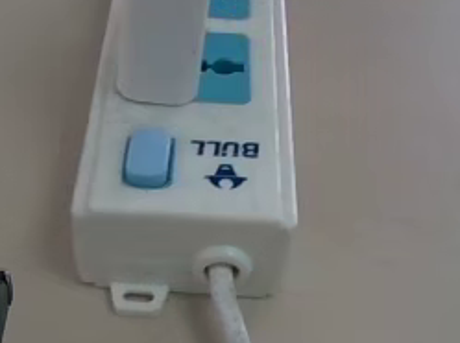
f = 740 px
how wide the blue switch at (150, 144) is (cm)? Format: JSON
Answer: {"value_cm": 1.3}
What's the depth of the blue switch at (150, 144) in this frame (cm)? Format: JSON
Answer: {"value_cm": 19.4}
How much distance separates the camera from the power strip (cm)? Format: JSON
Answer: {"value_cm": 18.9}
